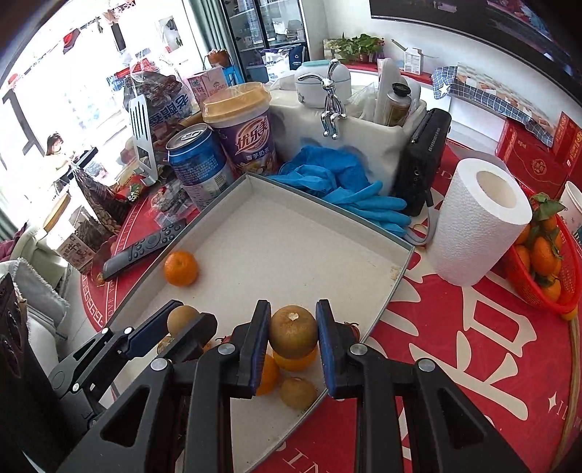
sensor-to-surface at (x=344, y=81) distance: 0.173 m
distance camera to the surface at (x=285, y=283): 0.207 m
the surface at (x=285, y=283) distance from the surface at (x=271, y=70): 1.900 m
